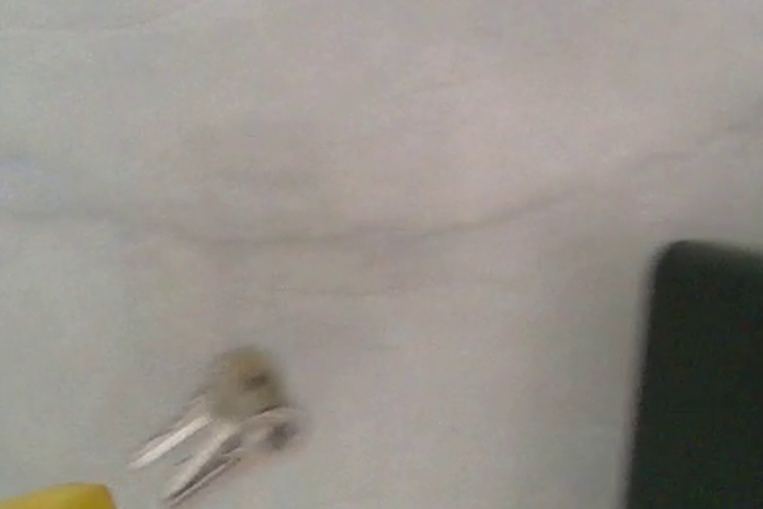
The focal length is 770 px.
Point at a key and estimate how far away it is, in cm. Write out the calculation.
Pixel: (220, 429)
Endpoints: (129, 467), (284, 383)
Apparent span = √((284 − 129)² + (467 − 383)²) = 176 px
Real span ≈ 4.3 cm
Distance from the camera = focal length × real span / apparent span = 770 × 4.3 / 176 = 18.8 cm
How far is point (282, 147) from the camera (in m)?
0.19
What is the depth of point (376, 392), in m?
0.20
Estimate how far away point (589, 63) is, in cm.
21.2
